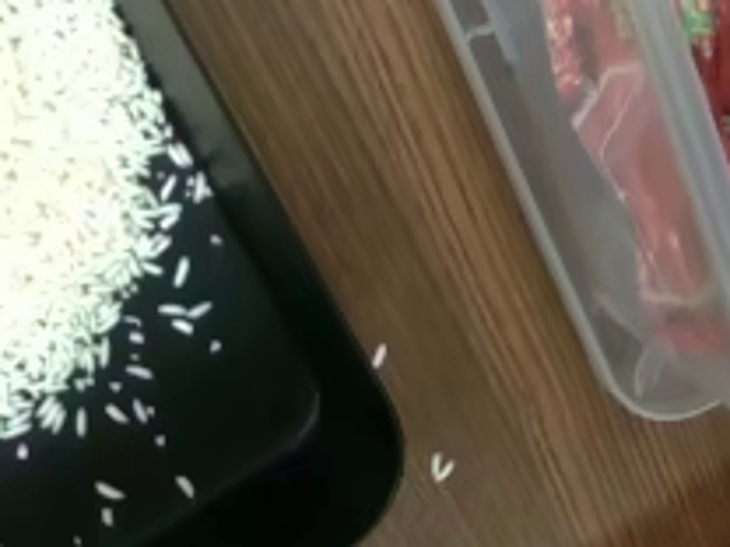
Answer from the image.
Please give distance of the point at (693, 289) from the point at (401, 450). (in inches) 3.5
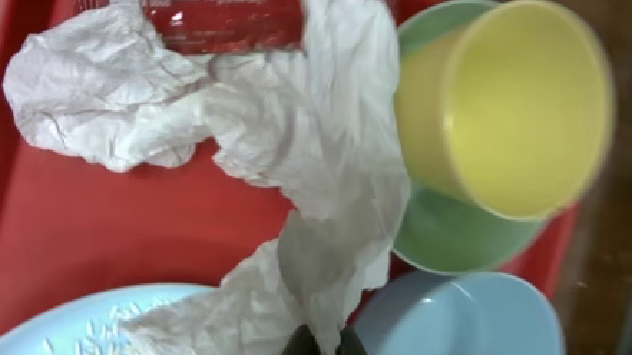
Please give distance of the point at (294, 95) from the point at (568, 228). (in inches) 7.7
